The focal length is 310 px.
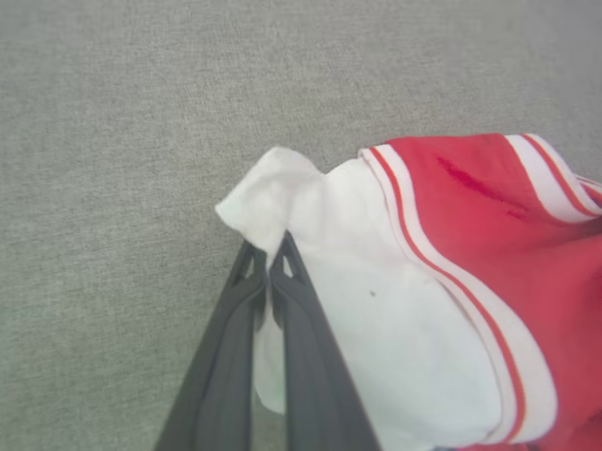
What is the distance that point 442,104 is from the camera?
0.640 feet

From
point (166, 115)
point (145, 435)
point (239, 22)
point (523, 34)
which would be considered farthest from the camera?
point (523, 34)

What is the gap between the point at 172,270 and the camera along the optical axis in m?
0.136

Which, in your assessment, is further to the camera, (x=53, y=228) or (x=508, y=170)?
(x=508, y=170)

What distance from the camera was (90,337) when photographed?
4.82 inches

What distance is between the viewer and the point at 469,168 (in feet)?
0.546

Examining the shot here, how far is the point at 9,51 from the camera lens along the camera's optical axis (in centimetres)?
15.2

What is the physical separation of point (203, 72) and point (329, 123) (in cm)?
7.8

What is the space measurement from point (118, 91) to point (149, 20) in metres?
0.057

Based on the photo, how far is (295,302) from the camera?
0.245 ft

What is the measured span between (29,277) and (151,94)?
107mm

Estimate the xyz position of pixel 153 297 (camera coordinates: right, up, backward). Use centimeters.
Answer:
(-6.5, -3.2, -13.1)

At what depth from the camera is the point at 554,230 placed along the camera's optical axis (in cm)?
17.2

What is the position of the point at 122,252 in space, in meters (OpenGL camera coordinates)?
(-0.081, -0.012, -0.133)

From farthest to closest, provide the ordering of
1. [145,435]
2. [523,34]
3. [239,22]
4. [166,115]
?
1. [523,34]
2. [239,22]
3. [166,115]
4. [145,435]

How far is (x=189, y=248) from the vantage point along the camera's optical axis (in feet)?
0.458

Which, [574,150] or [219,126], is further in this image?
[574,150]

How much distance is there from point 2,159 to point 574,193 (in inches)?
11.43

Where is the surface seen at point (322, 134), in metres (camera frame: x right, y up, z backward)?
(0.012, 0.051, -0.171)

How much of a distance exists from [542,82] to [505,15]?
68mm

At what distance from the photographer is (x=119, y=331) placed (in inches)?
4.93

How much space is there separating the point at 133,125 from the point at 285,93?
0.085 m
